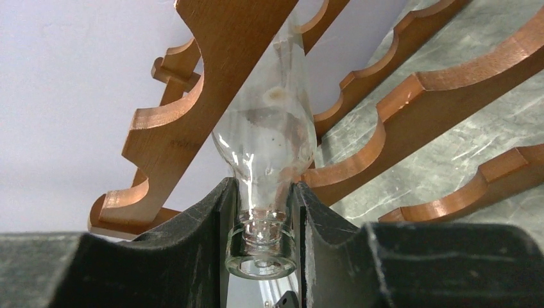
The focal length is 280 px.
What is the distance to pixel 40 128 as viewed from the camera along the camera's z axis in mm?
411

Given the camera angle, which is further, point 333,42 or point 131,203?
point 333,42

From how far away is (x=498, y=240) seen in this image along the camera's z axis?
0.033m

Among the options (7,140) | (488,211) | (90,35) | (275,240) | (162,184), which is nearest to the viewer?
(275,240)

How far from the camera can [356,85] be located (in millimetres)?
379

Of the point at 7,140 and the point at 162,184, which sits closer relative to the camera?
the point at 162,184

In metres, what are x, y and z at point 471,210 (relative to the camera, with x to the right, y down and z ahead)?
(0.160, 0.048, 0.227)

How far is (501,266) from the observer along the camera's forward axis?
0.031 metres

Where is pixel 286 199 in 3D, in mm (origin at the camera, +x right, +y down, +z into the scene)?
(4, 22, 131)

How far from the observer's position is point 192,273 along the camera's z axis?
0.228 ft

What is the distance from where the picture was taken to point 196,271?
0.073 m

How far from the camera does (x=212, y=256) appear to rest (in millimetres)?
91

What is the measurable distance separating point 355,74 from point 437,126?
24.5 cm

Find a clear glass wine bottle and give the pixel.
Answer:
(269, 135)

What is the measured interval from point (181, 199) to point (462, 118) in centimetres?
48.7

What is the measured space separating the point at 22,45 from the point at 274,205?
426mm

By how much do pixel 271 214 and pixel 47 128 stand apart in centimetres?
45.2

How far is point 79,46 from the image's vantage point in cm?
36.4
